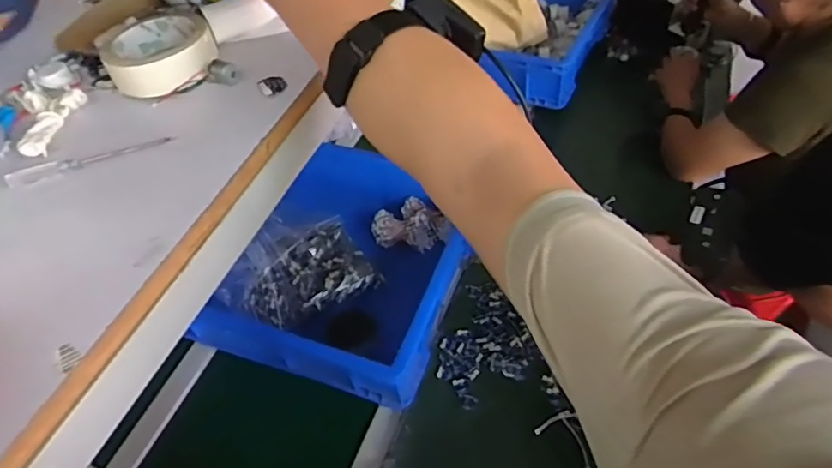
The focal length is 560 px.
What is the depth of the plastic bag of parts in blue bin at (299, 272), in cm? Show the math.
Opposite edges: (224, 279), (382, 279)
True span ≈ 27.7 cm
Span in the image = 382 - 224 = 158 px
Distance = focal length · true span / span in the image = 560 · 27.7 / 158 = 98.2 cm
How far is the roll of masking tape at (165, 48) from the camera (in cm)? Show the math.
Opposite edges: (110, 77), (210, 27)
True span ≈ 10.3 cm
Span in the image = √((210 - 110)² + (77 - 27)²) = 112 px
Distance = focal length · true span / span in the image = 560 · 10.3 / 112 = 51.5 cm
